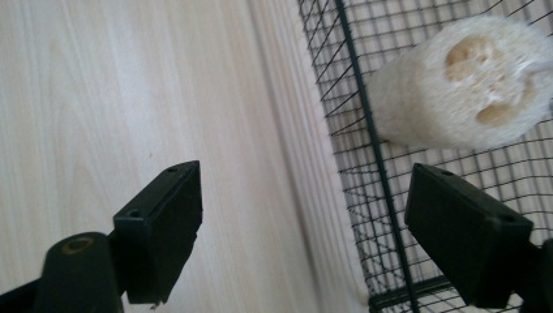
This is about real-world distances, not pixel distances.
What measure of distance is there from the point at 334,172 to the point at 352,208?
29mm

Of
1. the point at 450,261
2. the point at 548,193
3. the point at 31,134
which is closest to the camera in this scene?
the point at 450,261

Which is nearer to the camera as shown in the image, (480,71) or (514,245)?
(514,245)

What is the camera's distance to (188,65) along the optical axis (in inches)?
7.89

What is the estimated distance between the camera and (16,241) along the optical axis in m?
0.184

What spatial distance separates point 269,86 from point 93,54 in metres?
0.124

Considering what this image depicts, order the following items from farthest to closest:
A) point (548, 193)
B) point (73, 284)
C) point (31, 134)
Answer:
1. point (548, 193)
2. point (31, 134)
3. point (73, 284)

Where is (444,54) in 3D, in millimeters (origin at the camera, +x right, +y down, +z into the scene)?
(79, -48, 131)

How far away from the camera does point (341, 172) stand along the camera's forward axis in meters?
0.205

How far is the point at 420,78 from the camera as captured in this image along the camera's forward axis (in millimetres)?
136

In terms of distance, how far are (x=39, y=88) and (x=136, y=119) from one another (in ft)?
0.221

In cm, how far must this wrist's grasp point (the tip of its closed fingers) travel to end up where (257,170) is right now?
9.0

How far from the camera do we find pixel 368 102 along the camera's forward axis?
0.410ft

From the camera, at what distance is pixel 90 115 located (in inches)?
7.57

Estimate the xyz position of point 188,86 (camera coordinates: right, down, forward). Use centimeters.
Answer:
(-6.1, -5.0, 20.0)

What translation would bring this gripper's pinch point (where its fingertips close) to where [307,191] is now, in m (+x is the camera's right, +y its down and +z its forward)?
(0.014, 0.016, 0.090)

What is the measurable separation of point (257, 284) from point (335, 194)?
0.273ft

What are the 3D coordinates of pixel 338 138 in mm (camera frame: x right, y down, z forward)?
(46, -13, 206)

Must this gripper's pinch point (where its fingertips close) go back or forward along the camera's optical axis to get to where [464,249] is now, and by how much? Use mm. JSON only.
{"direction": "back", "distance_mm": 42}

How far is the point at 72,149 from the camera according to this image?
0.624 feet

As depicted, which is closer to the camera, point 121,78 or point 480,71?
point 480,71

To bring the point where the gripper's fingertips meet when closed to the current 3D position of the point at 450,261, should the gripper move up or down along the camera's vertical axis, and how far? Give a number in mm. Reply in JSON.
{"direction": "down", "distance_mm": 20}

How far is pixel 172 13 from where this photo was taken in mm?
202

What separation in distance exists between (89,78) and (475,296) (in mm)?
234

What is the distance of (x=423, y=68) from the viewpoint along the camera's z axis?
0.441ft

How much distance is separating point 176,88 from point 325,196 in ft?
0.428

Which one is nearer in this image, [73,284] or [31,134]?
[73,284]
